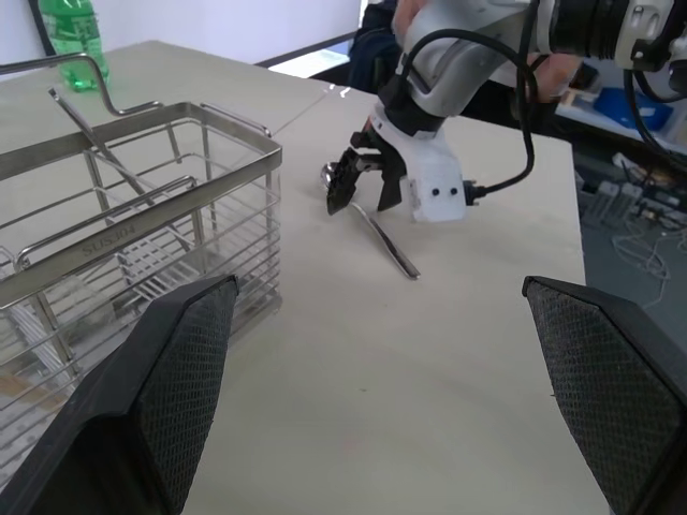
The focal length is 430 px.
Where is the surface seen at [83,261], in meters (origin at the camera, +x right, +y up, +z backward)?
(-0.106, -0.001, -0.172)

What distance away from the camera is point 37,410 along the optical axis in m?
0.205

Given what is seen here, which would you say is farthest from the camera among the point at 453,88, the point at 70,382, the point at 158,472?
the point at 453,88

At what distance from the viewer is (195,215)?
8.91 inches

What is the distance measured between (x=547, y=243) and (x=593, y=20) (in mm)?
218

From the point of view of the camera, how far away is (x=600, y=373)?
2.86 inches

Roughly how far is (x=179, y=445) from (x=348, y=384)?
22.2cm

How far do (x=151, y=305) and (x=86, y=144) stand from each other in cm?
19.5

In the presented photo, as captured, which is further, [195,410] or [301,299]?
[301,299]

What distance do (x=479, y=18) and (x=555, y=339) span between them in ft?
0.855

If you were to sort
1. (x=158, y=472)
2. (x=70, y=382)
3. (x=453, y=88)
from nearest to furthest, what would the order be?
(x=158, y=472) < (x=70, y=382) < (x=453, y=88)

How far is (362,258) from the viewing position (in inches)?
14.91

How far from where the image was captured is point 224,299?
3.74 inches

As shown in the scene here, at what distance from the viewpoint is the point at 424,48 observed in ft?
0.970

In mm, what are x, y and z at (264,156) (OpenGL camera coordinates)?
(-44, 56, -234)

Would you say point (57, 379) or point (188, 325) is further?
point (57, 379)

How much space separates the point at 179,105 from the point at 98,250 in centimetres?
11.6

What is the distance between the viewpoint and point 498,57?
290 millimetres

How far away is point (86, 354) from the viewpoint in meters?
0.191

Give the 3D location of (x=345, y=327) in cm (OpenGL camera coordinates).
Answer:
(0.1, -5.2, -31.8)

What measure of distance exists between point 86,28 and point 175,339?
66.2 cm

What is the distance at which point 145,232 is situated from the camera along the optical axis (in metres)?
0.193

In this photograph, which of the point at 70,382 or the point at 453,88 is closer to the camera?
the point at 70,382
